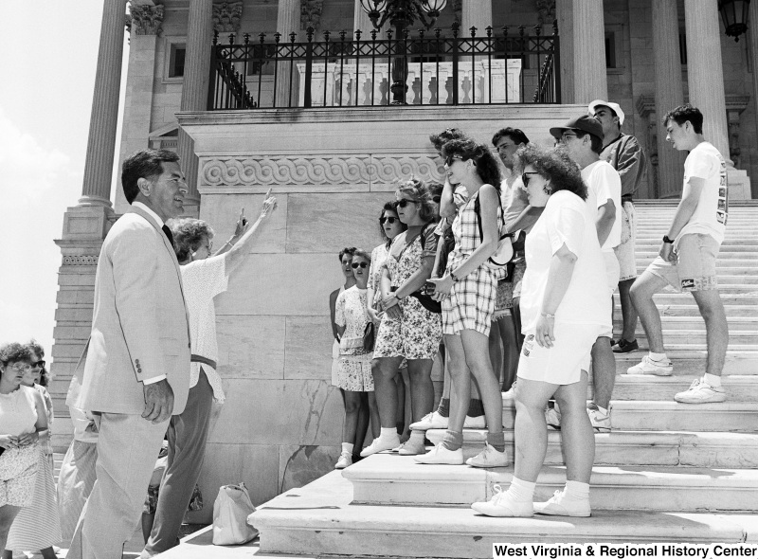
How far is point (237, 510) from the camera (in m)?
4.945
